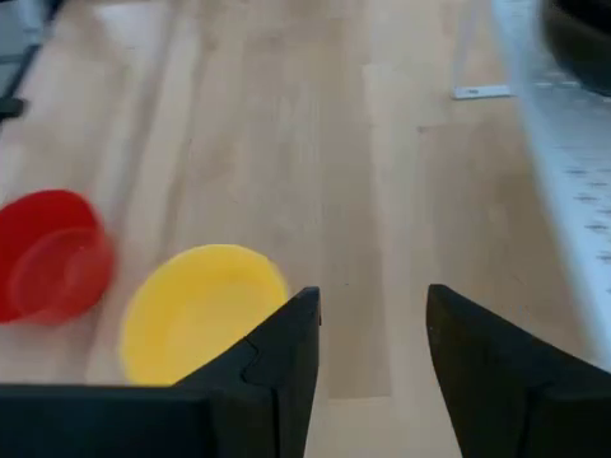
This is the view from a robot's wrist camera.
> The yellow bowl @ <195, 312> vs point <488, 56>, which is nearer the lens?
the yellow bowl @ <195, 312>
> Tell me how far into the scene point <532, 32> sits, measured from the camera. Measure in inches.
~10.0 in
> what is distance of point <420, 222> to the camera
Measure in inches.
~13.9 in
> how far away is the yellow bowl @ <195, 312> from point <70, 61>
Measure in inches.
~16.2 in
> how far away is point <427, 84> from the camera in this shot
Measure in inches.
~17.2 in
